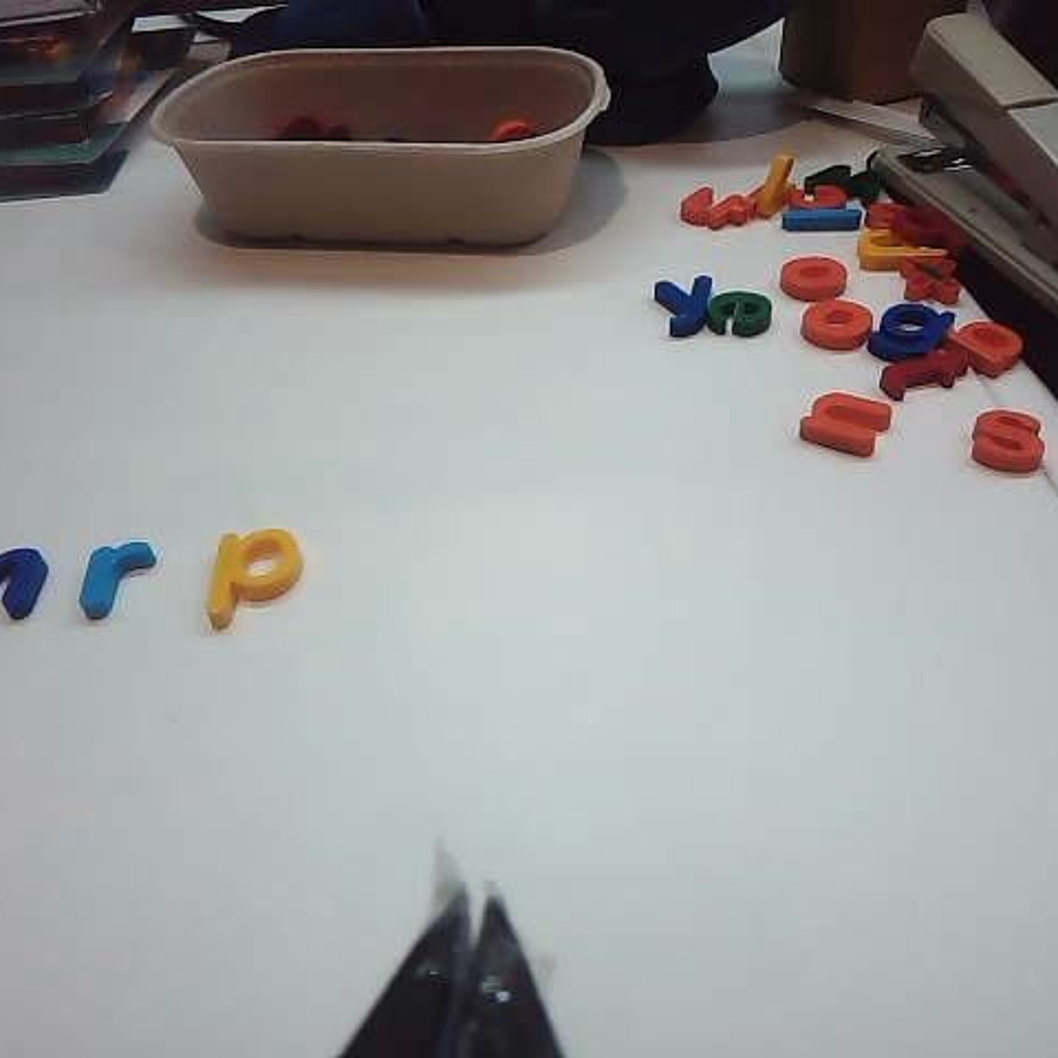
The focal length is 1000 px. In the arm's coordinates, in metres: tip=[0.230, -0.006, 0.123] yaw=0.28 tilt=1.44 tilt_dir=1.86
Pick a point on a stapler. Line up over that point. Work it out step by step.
Stapler: at (1039, 168)
Going straight down, the gripper lands: below the image
Offset right in the image ≈ 0.166 m
Offset up in the image ≈ 0.307 m
Image right, in the arm's axes = (cos(yaw), sin(yaw)) = (cos(0.28), sin(0.28)) = (0.961, 0.276)
Image up, in the arm's axes = (-sin(yaw), cos(yaw)) = (-0.276, 0.961)
Move = offset right × image right + offset up × image up = 0.166 × (0.961, 0.276) + 0.307 × (-0.276, 0.961) = (0.075, 0.341) m
New position = tip + move = (0.230, -0.006) + (0.075, 0.341) = (0.305, 0.335) m
Distance to move = √(0.075² + 0.341²) = 0.349 m
Lined up before moving (within 0.02 m)? 0.349 ≥ 0.02, so no
